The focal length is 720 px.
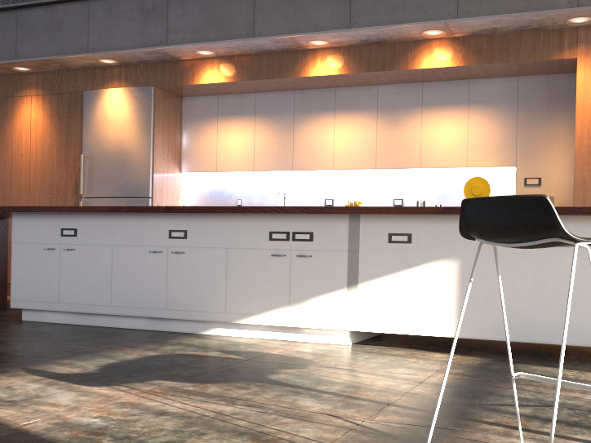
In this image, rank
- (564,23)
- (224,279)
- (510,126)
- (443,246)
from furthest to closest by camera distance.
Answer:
1. (510,126)
2. (564,23)
3. (224,279)
4. (443,246)

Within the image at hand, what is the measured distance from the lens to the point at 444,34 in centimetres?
683

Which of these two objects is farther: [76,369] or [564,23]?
[564,23]

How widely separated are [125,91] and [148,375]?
528 centimetres

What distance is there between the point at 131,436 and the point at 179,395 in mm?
718

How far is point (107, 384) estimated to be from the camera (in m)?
3.43

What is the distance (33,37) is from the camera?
834 centimetres

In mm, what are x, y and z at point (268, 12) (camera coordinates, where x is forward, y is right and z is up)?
(7155, -256, 2026)

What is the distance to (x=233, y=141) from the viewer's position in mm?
8443

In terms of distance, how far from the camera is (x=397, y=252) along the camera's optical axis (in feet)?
15.9

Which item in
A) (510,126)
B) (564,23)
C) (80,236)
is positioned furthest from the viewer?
(510,126)

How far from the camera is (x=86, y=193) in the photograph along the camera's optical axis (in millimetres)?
8509

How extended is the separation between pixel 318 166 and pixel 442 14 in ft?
7.32

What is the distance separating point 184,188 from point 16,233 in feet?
9.28

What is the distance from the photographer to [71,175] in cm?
866

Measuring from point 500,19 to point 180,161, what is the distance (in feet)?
13.4

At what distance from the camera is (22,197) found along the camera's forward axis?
8.95 m

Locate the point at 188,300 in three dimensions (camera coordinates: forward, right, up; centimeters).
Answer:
(549, -81, -60)

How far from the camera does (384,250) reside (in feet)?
16.1

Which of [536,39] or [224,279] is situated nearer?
[224,279]

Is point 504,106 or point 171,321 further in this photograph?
point 504,106

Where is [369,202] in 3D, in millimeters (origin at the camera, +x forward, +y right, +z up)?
(7987, 818, 206)

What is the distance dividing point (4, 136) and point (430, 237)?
6324 mm
